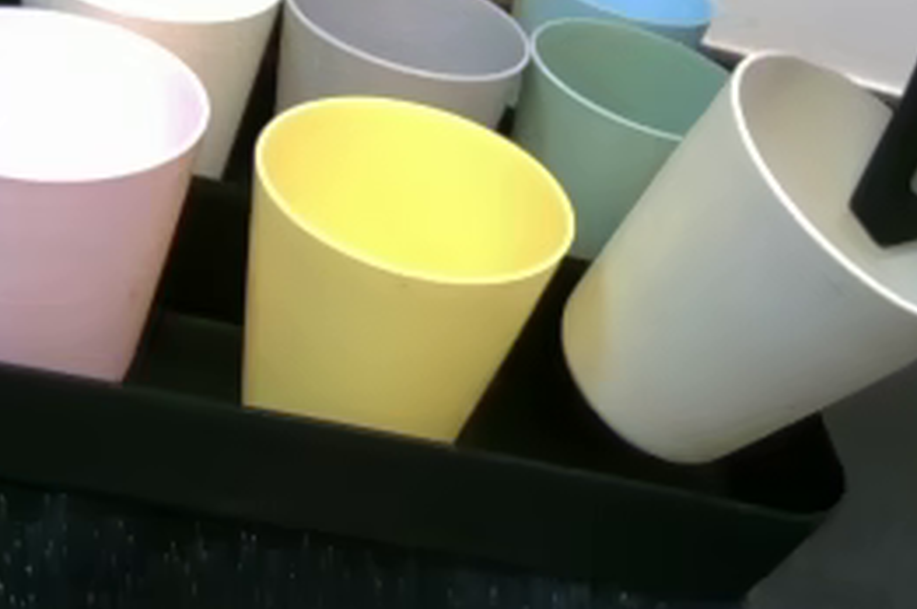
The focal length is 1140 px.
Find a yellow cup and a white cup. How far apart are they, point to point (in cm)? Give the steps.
Yellow cup: at (414, 218), depth ≈ 32.8 cm
White cup: at (743, 309), depth ≈ 26.9 cm
Gap in the image plane ≈ 8.3 cm
Depth gap = 32.8 - 26.9 = 5.9 cm
Total distance = √(gap in the image plane² + depth gap²) = √(8.3² + 5.9²) = 10.2 cm
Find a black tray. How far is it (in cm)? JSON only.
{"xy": [540, 498], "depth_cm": 29.8}
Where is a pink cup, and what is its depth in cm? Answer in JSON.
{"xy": [33, 117], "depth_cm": 30.4}
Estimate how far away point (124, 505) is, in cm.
30.4
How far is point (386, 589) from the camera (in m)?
0.30
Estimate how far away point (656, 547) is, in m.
0.31
